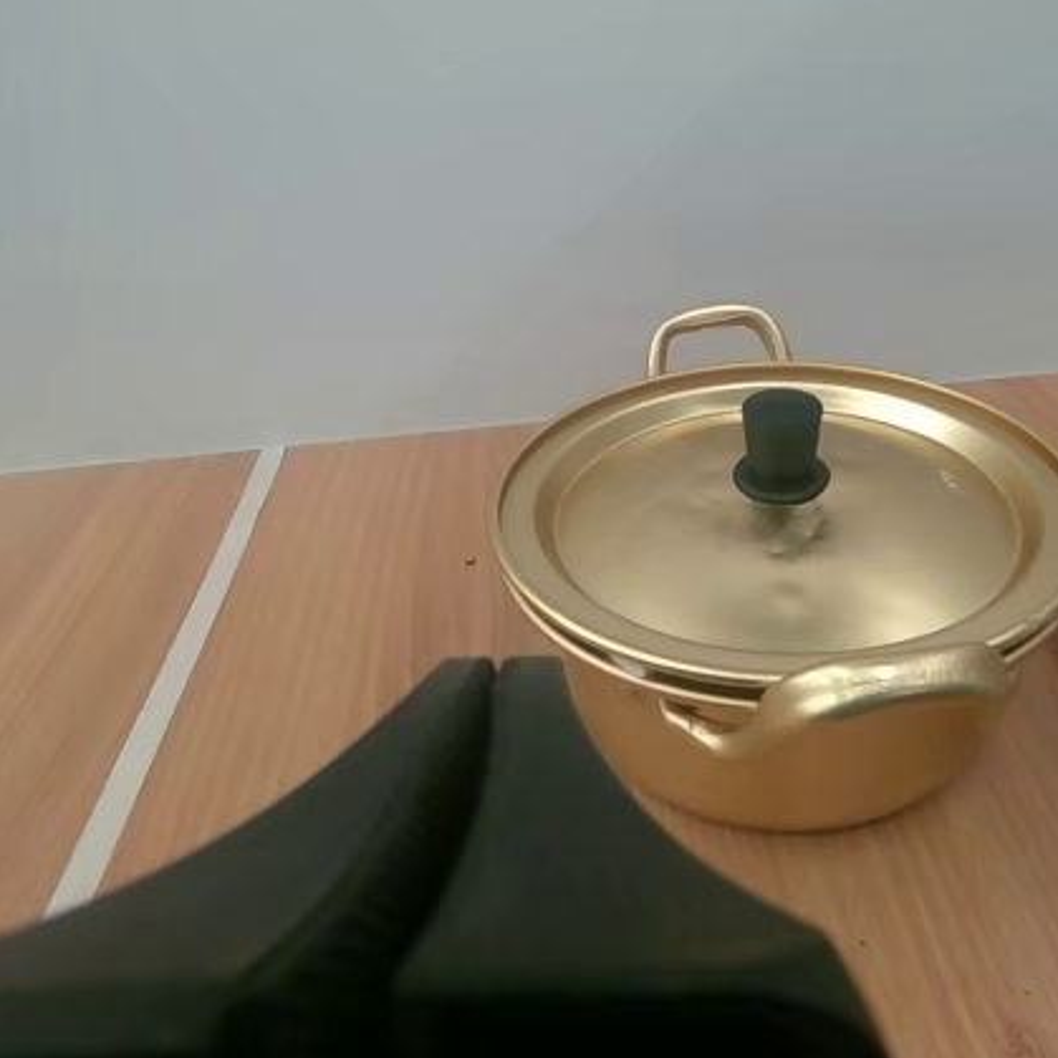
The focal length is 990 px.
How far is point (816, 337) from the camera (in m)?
0.483
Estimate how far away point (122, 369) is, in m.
0.471
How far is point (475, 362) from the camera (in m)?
0.480
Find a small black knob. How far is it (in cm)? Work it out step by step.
Location: (778, 473)
Opposite edges: (781, 390), (781, 503)
Apparent size = 503 - 390 = 113 px
Real size ~ 3.2 cm
Distance from the camera = focal length * real size / apparent size = 990 * 3.2 / 113 = 28.0 cm
